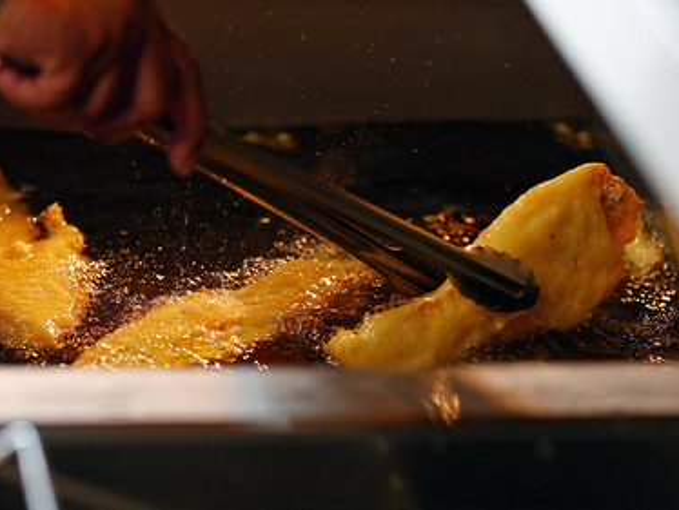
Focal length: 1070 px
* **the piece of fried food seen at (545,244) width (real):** 2.9 inches
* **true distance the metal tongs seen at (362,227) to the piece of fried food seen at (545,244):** 6.7 inches
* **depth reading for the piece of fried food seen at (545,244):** 27.1 inches
